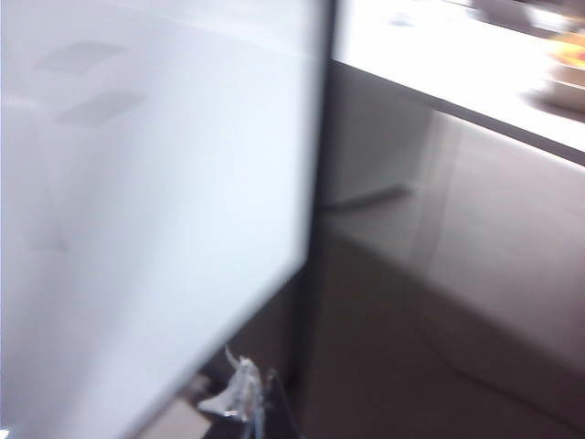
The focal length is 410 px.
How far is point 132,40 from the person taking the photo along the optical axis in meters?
0.224

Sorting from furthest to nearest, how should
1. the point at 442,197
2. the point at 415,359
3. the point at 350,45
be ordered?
the point at 442,197 > the point at 415,359 > the point at 350,45

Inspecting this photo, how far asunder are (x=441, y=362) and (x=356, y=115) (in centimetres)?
83.8

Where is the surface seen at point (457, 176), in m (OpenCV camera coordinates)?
(0.744, -0.207, 1.970)

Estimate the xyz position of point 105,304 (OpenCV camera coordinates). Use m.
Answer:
(-0.134, 0.058, 0.287)

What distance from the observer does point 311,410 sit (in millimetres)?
1095

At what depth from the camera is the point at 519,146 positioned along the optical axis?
2148 mm

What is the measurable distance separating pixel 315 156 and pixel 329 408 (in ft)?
2.799

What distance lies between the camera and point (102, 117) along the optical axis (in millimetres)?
227

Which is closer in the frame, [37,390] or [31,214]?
[31,214]

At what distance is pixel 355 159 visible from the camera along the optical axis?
1.578 meters

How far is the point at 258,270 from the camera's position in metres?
0.475

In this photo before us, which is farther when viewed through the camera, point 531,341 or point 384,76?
point 531,341

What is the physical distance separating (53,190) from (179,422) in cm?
102.7

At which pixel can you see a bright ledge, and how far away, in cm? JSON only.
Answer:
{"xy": [457, 74], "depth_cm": 88.4}

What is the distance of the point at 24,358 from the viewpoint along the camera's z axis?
248mm

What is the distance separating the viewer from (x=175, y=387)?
0.421 m

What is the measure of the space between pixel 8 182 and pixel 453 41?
107.8cm
